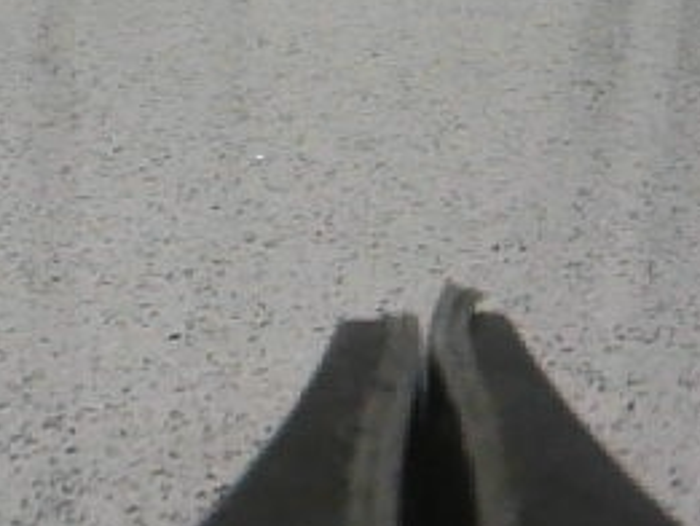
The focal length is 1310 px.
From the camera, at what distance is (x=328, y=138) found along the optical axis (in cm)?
40.9

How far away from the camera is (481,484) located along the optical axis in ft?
0.29

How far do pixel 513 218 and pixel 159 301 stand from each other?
101mm

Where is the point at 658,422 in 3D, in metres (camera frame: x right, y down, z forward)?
(0.065, 0.033, 0.280)

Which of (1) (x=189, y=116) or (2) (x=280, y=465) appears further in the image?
(1) (x=189, y=116)

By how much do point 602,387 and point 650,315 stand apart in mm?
34

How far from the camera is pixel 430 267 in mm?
337

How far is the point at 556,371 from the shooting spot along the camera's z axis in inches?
11.66

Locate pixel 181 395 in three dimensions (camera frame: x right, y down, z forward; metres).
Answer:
(-0.036, 0.028, 0.288)

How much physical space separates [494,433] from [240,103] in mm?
347

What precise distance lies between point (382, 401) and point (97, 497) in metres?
0.17

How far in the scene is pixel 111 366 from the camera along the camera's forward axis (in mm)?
298

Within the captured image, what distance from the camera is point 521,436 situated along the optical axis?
0.311 ft

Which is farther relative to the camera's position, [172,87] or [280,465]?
[172,87]

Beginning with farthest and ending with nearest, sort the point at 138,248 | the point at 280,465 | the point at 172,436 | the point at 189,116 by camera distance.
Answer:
the point at 189,116, the point at 138,248, the point at 172,436, the point at 280,465

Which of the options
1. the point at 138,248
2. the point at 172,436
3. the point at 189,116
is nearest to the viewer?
the point at 172,436

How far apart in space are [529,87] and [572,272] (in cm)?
12.8

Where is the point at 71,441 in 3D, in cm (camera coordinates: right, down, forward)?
(-5.6, 3.5, 27.4)

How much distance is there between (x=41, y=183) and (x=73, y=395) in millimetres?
108

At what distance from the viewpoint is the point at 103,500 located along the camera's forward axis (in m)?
0.26

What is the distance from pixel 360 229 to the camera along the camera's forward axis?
0.36 metres

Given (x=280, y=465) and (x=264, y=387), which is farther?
(x=264, y=387)

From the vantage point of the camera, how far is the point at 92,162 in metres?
0.39
